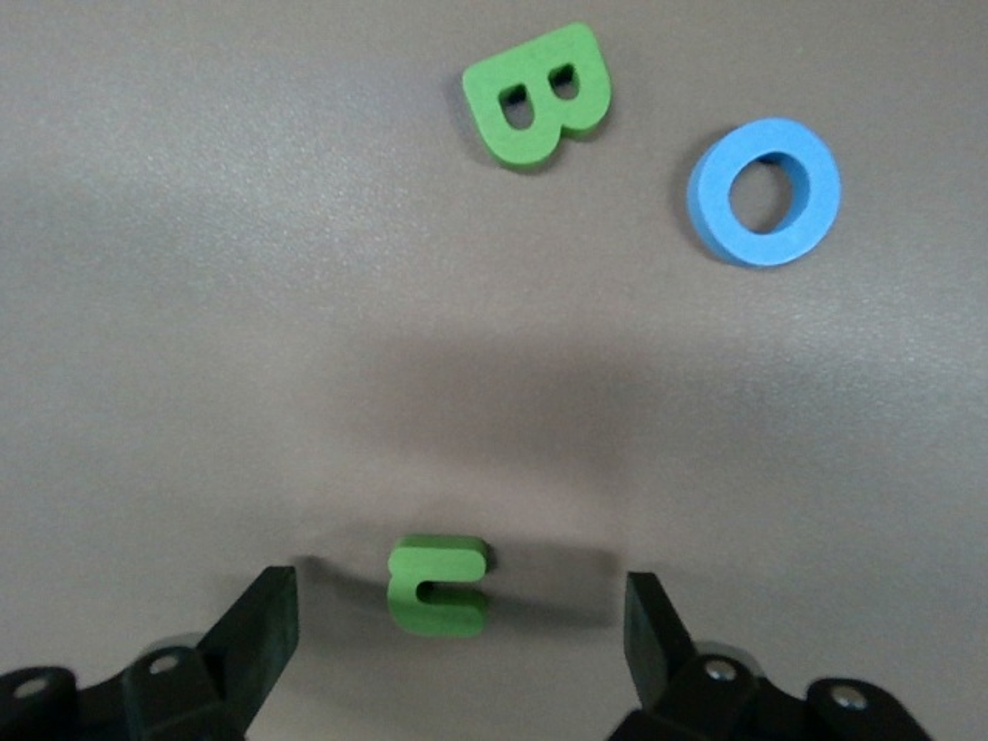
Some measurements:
**Jaw opening for the small green plastic letter @ <527, 70>? Measure in centimeters.**
2.2

**Give an estimate of the overall length of the small green plastic letter @ <527, 70>. Measure in centimeters.**
3.1

